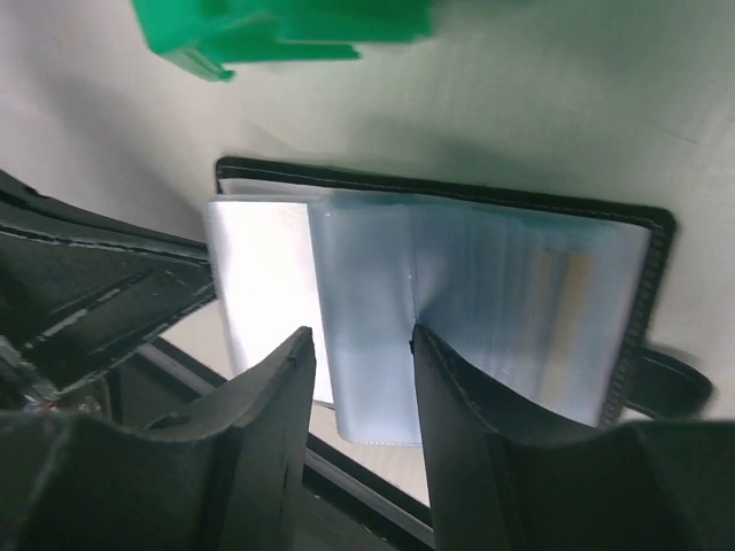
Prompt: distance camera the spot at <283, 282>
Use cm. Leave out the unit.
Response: 17.8

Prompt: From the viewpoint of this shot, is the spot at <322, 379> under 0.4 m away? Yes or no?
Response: Yes.

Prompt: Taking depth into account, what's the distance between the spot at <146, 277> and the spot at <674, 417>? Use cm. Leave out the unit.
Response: 19.0

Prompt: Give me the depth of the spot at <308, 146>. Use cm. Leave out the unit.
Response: 15.8

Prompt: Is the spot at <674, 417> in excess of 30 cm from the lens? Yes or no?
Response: No.

